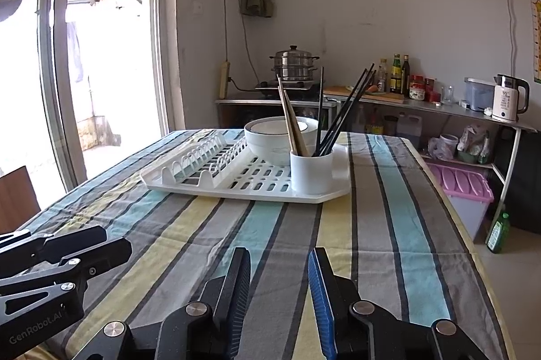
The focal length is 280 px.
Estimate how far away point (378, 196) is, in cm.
42.9
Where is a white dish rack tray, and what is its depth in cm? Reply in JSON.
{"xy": [210, 161], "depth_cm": 58.7}
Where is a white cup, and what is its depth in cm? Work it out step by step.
Position in the image: (312, 173)
Opposite edges: (291, 174), (332, 173)
Size in the image = √((332 - 291)² + (174 - 173)²) = 41 px
Real size ≈ 6.4 cm
Depth = focal length · real size / size in the image = 280 · 6.4 / 41 = 43.7 cm
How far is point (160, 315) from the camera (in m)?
0.227
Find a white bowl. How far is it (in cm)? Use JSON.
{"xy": [268, 138], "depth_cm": 49.0}
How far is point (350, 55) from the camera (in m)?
1.599
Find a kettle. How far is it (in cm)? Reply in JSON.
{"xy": [505, 108], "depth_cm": 95.4}
